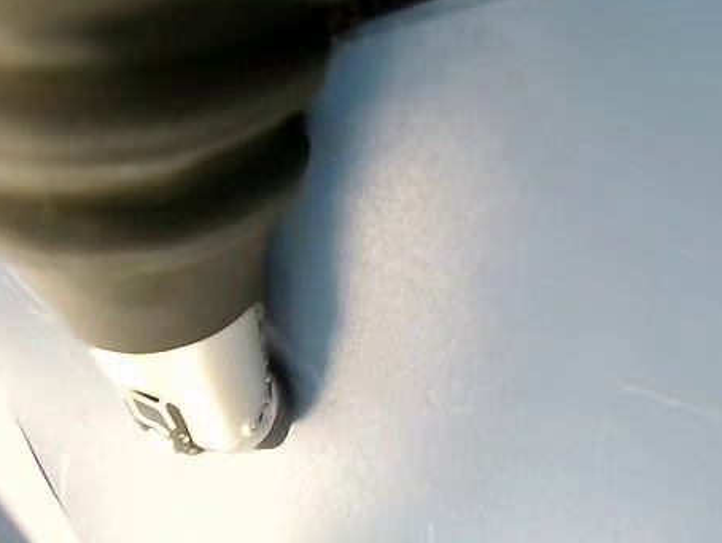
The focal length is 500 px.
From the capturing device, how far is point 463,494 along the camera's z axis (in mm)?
92

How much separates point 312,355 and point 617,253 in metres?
0.05

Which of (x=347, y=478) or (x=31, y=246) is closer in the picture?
(x=31, y=246)

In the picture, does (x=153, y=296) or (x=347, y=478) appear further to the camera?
(x=347, y=478)

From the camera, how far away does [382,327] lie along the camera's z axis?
0.09 meters

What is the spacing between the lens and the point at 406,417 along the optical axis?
0.297 ft

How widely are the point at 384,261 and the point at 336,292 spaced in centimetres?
1.1

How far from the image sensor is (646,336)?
68 millimetres

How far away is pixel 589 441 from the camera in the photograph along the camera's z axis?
7.7 cm

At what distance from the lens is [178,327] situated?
0.253ft

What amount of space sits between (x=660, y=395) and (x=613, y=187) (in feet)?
0.10

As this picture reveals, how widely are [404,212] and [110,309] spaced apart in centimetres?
4.6

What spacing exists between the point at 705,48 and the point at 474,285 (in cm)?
3.7

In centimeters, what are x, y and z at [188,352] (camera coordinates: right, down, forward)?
(-2.8, 1.3, 8.0)

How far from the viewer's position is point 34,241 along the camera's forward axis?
0.209ft

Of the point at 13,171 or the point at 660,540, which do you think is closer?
the point at 13,171

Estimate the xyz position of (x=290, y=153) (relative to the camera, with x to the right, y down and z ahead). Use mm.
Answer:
(-10, -16, 71)

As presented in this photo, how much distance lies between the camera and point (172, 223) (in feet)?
0.21

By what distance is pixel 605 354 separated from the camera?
71 mm

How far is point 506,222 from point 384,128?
21mm

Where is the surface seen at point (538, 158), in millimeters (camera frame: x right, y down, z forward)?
(22, -14, 65)
